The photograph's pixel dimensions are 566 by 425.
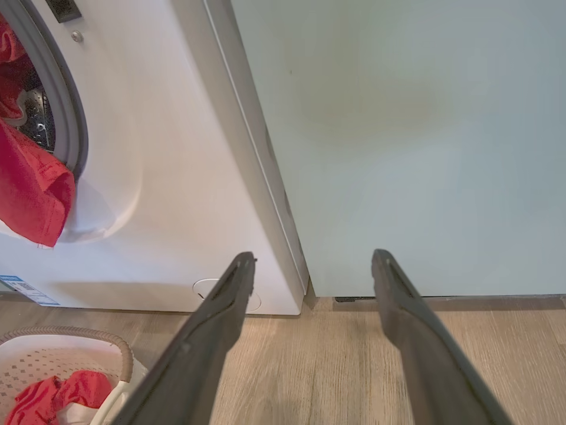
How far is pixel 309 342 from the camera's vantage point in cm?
47.9

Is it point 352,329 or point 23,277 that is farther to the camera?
point 23,277

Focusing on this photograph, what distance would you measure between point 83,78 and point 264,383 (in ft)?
1.48

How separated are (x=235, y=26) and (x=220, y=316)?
21.4 cm

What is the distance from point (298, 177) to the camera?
0.29 m

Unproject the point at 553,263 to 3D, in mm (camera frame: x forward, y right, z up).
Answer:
(313, 328, -62)

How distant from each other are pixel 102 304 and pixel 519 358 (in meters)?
0.73

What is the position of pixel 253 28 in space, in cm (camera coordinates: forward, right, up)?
(20.4, -2.0, 12.9)

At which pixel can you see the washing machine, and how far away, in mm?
(181,177), 308 mm

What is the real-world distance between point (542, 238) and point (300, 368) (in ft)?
1.23

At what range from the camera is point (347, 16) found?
0.19 metres

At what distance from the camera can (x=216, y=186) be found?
12.11 inches

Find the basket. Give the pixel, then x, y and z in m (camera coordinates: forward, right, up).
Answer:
(52, 354), at (0.469, -0.361, -0.222)

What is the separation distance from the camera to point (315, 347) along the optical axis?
0.47 metres

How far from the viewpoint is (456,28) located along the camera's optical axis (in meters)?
0.18

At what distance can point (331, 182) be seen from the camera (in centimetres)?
28.5

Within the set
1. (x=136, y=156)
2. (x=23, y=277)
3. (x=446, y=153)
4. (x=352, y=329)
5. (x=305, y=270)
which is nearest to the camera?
(x=446, y=153)

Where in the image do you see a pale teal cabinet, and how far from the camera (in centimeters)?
(464,148), 23.6 centimeters

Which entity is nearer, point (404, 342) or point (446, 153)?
point (404, 342)

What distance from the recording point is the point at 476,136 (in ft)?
0.74
